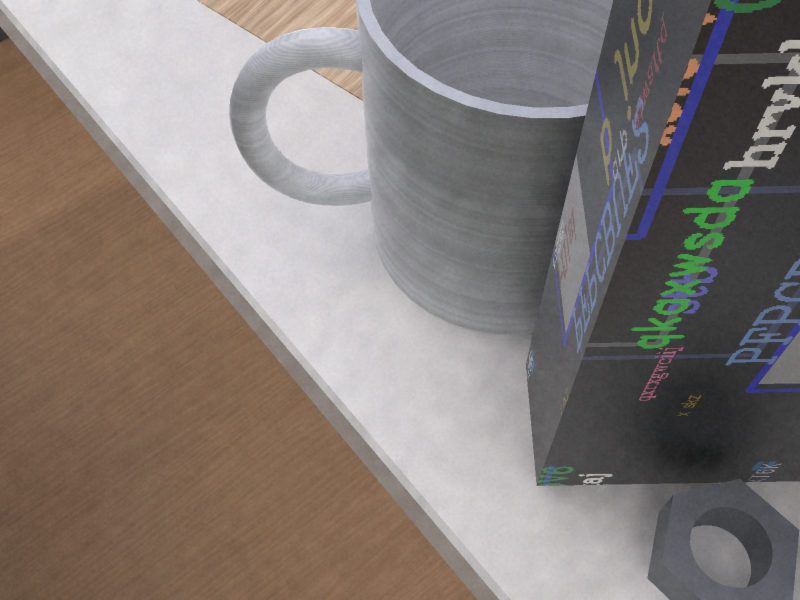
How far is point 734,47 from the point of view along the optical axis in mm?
111

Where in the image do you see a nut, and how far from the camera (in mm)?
[742,522], 241 mm

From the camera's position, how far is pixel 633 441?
0.742ft

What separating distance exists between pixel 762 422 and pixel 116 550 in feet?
3.145

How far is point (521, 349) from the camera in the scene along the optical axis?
27.8 cm

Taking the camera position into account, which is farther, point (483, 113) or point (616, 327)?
point (483, 113)

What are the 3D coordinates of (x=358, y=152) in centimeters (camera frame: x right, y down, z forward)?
(-1.4, -5.1, 31.7)

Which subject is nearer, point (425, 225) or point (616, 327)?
point (616, 327)

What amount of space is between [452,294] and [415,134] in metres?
0.064

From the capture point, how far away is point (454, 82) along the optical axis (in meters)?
0.297

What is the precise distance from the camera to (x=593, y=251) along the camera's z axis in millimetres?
172

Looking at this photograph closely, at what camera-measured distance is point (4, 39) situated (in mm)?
1446

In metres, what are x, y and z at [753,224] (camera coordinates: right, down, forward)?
(0.056, -0.012, 0.144)

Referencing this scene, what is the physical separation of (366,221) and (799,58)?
20.0cm

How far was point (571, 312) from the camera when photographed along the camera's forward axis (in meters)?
0.196

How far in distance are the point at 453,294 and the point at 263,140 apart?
0.228ft

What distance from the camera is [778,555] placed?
230 millimetres

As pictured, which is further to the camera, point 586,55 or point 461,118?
point 586,55
